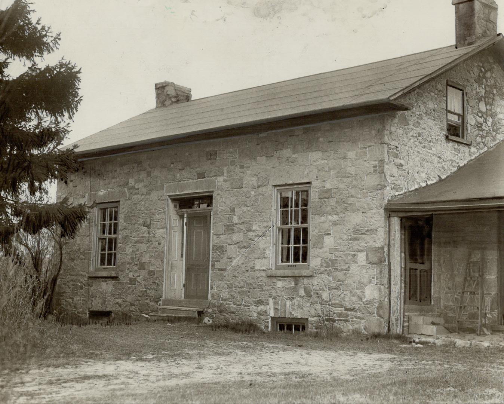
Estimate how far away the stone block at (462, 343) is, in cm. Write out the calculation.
Endpoints: (455, 342), (470, 344)
Real size ≈ 24.5 cm
Size in pixels = √((470 - 455)² + (344 - 342)²) = 15 px
Focal length ≈ 670 px
Distance = focal length · real size / size in pixels = 670 · 24.5 / 15 = 1094.3 cm
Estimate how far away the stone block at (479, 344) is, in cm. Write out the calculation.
Endpoints: (471, 343), (490, 345)
Real size ≈ 30.5 cm
Size in pixels = √((490 - 471)² + (345 - 343)²) = 19 px
Distance = focal length · real size / size in pixels = 670 · 30.5 / 19 = 1075.5 cm
